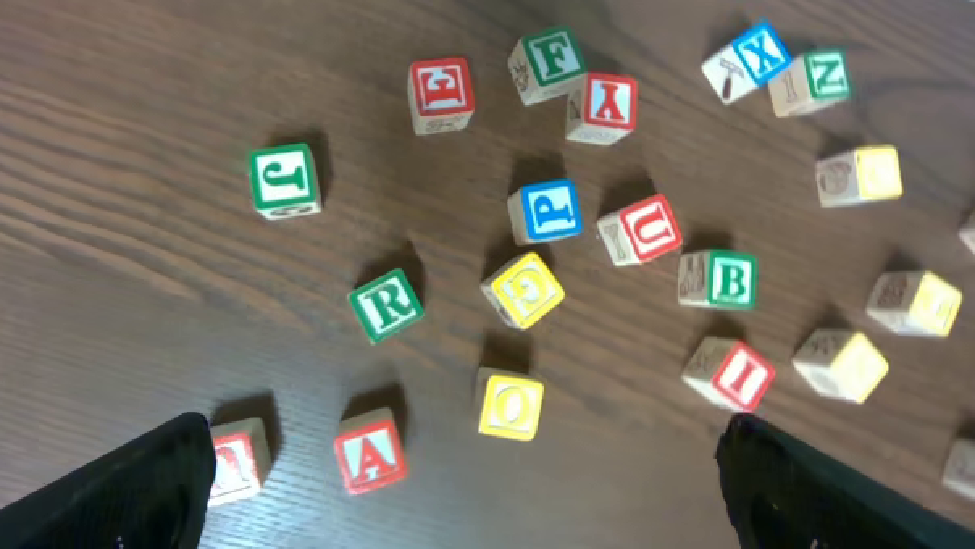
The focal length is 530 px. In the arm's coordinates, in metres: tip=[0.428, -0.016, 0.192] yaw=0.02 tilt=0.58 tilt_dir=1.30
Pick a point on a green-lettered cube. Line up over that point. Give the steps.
Green-lettered cube: pixel (384, 301)
Where the gripper would land: (393, 352)
Gap right in the picture: about -0.006 m
Gap up in the picture: about 0.027 m
Picture right, in the arm's axes = (cos(yaw), sin(yaw)) = (cos(0.02), sin(0.02)) = (1.000, 0.020)
Picture up, in the arm's axes = (-sin(yaw), cos(yaw)) = (-0.020, 1.000)
Move = gap right * picture right + gap up * picture up = -0.006 * (1.000, 0.020) + 0.027 * (-0.020, 1.000) = (-0.007, 0.027) m
New position = tip + move = (0.428, -0.016) + (-0.007, 0.027) = (0.421, 0.011) m
Distance to move = sqrt((-0.007)^2 + 0.027^2) = 0.028 m
Lined up before the move (within 0.02 m)? 0.028 >= 0.02, so no
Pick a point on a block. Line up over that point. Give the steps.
Block: pixel (546, 62)
Where the gripper would land: (393, 352)
Gap right in the picture: about 0.076 m
Gap up in the picture: about 0.158 m
Picture right, in the arm's axes = (cos(yaw), sin(yaw)) = (cos(0.02), sin(0.02)) = (1.000, 0.020)
Picture up, in the arm's axes = (-sin(yaw), cos(yaw)) = (-0.020, 1.000)
Move = gap right * picture right + gap up * picture up = 0.076 * (1.000, 0.020) + 0.158 * (-0.020, 1.000) = (0.073, 0.160) m
New position = tip + move = (0.428, -0.016) + (0.073, 0.160) = (0.501, 0.144) m
Distance to move = sqrt(0.073^2 + 0.160^2) = 0.176 m
Lined up before the move (within 0.02 m)? 0.176 >= 0.02, so no
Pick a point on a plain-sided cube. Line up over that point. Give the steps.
Plain-sided cube: pixel (916, 301)
Where the gripper would land: (393, 352)
Gap right in the picture: about 0.307 m
Gap up in the picture: about 0.032 m
Picture right, in the arm's axes = (cos(yaw), sin(yaw)) = (cos(0.02), sin(0.02)) = (1.000, 0.020)
Picture up, in the arm's axes = (-sin(yaw), cos(yaw)) = (-0.020, 1.000)
Move = gap right * picture right + gap up * picture up = 0.307 * (1.000, 0.020) + 0.032 * (-0.020, 1.000) = (0.306, 0.038) m
New position = tip + move = (0.428, -0.016) + (0.306, 0.038) = (0.734, 0.022) m
Distance to move = sqrt(0.306^2 + 0.038^2) = 0.308 m
Lined up before the move (within 0.02 m)? 0.308 >= 0.02, so no
